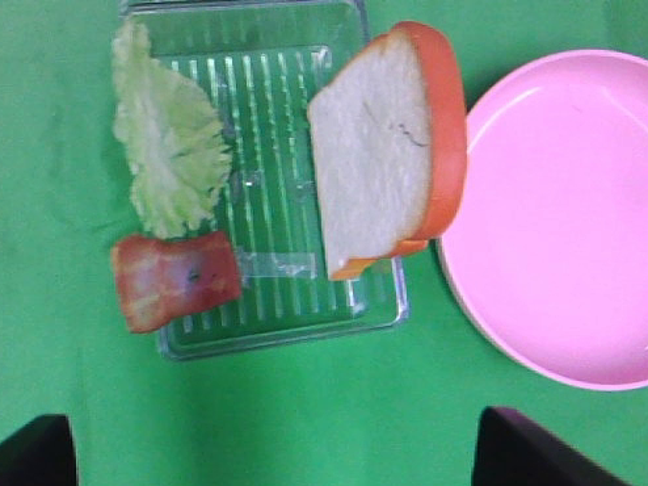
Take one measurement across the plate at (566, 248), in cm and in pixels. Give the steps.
Actual size ≈ 19.9 cm
Edges: (567, 51), (567, 382)
Size in the image = 382 - 51 = 331 px
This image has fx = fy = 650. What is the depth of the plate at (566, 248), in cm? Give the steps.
Depth = focal length · actual size / size in the image = 650 · 19.9 / 331 = 39.1 cm
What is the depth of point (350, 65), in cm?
33.3
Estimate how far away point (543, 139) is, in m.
0.42
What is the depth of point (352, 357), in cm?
39.1
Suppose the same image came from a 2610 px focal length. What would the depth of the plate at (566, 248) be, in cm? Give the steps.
Depth = focal length · actual size / size in the image = 2610 · 19.9 / 331 = 156.9 cm
